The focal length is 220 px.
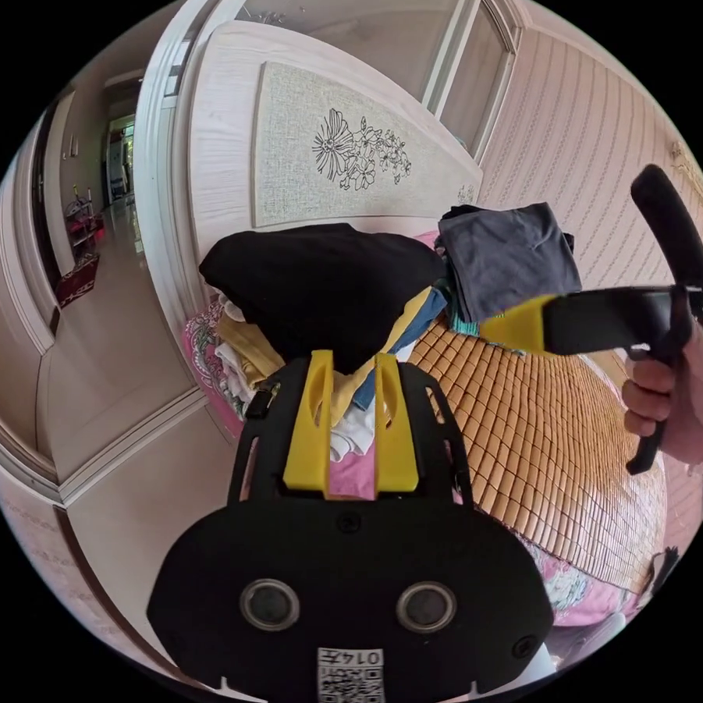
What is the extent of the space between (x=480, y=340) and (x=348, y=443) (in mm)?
450

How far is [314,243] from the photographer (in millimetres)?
283

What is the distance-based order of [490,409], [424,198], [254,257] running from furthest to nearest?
1. [424,198]
2. [490,409]
3. [254,257]

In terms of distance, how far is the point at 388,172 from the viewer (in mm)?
571

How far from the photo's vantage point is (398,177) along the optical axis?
620 mm

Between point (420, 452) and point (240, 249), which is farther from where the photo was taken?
point (240, 249)

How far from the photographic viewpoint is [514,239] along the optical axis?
40.8 centimetres

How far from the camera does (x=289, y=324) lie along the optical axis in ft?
0.762

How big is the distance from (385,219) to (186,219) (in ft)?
2.097

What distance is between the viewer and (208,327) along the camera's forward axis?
14.86 inches

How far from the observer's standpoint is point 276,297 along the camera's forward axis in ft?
0.785

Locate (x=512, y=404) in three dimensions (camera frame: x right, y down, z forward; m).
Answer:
(0.354, 0.118, 0.399)

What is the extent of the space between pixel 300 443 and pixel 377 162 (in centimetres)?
74.4

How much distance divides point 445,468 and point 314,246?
0.289 meters

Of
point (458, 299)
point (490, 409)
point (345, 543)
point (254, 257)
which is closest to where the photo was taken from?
point (345, 543)

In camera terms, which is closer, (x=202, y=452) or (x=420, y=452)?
(x=420, y=452)

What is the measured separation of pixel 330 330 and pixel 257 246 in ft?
0.586

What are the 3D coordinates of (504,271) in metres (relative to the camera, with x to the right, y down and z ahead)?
(0.369, -0.194, 0.432)

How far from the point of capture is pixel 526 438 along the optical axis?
0.342 metres

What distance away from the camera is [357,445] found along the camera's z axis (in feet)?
0.896

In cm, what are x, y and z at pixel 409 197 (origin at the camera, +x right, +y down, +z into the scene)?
(23.1, -62.3, 74.3)

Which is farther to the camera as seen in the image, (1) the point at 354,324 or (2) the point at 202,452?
(2) the point at 202,452

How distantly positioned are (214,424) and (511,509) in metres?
0.952
